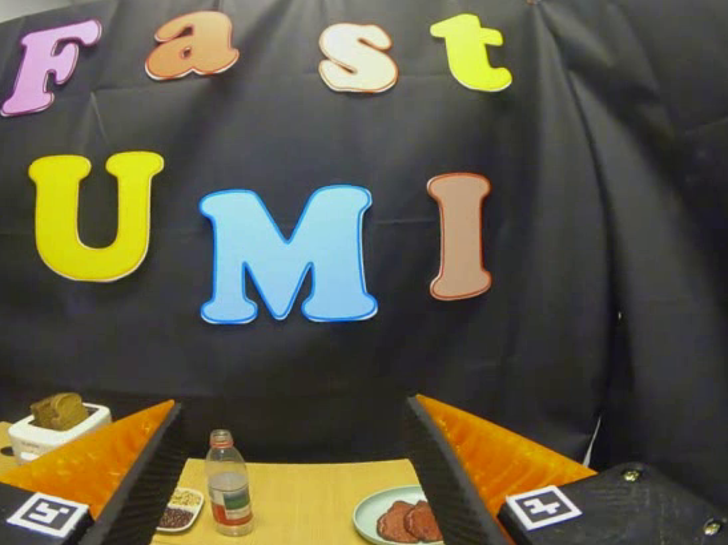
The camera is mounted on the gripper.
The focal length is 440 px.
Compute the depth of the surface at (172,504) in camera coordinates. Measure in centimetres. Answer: 56.8 cm
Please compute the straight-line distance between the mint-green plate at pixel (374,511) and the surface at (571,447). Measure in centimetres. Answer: 55.0 cm
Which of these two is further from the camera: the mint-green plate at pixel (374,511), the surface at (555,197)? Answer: The surface at (555,197)
